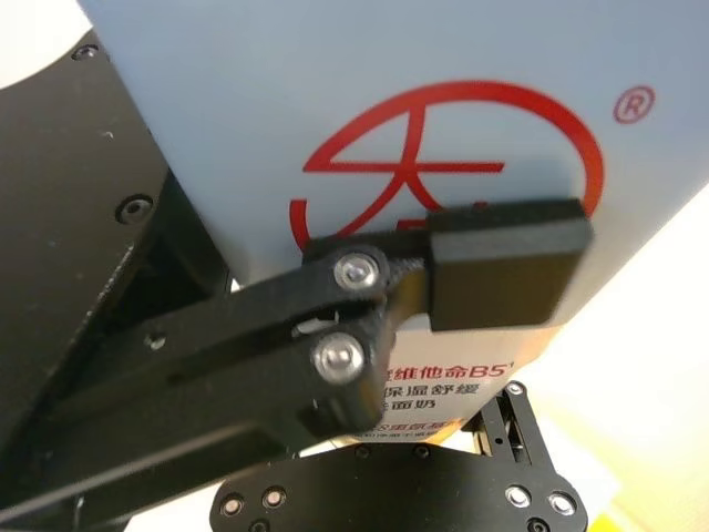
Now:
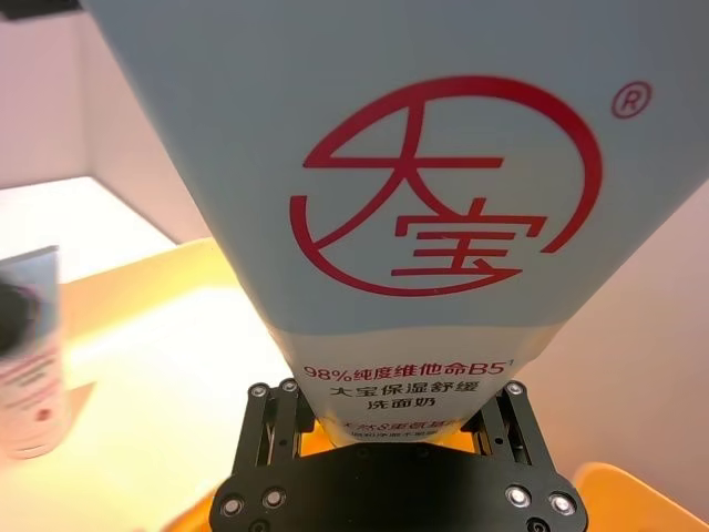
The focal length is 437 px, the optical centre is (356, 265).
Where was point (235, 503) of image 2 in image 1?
on the gripper
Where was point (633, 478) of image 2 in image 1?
out of view
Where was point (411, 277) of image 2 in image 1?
moved
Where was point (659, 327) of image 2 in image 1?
out of view
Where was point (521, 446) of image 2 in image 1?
on the gripper
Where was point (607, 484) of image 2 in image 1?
out of view
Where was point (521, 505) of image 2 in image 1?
moved
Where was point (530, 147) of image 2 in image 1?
moved
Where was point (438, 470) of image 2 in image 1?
on the gripper
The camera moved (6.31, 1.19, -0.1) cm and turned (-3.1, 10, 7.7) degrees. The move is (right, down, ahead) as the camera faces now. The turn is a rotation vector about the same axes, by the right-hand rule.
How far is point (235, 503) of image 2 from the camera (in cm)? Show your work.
In image 1: it moves with the camera, so can't triangulate
Depth by eye ≈ 10.9 cm
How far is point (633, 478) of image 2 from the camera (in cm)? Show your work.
In image 1: out of view, so can't triangulate
Depth by eye ≈ 31.3 cm
